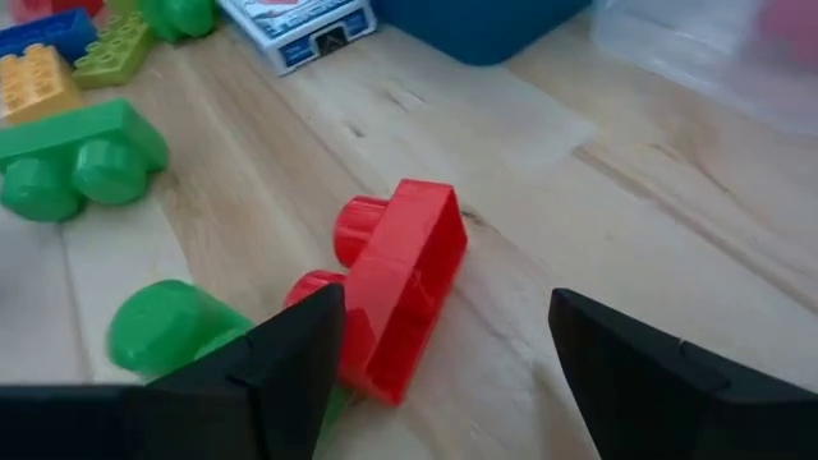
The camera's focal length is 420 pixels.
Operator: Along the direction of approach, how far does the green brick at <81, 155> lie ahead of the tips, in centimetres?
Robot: Moving straight along its axis, the tool tip reaches the level of the green brick at <81, 155> after 8.3 cm.
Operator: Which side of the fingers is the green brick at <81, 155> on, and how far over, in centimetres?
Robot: Laterally, the green brick at <81, 155> lies away from the gripper tips by 15.3 cm left.
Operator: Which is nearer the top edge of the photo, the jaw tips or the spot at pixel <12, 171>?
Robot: The spot at pixel <12, 171> is nearer the top of the photo than the jaw tips.
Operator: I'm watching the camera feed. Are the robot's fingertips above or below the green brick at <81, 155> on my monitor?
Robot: In the picture, the robot's fingertips are below the green brick at <81, 155>.
